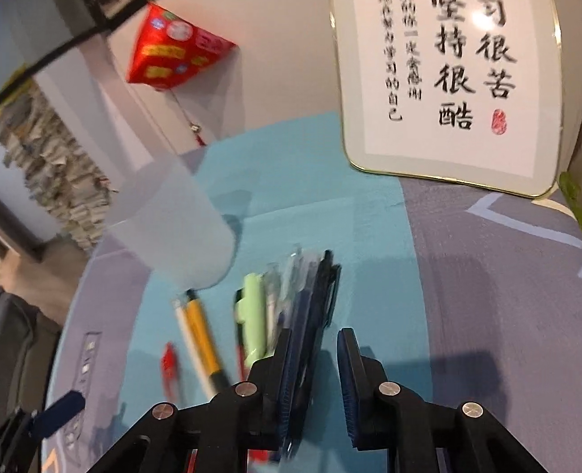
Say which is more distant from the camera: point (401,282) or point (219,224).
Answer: point (219,224)
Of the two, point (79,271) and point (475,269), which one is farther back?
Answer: point (79,271)
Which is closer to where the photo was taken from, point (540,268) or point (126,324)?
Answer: point (540,268)
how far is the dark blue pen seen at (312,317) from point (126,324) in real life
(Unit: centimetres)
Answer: 19.9 centimetres
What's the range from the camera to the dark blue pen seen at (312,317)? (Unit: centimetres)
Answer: 16.8 centimetres
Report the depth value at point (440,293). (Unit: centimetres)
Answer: 15.3 centimetres
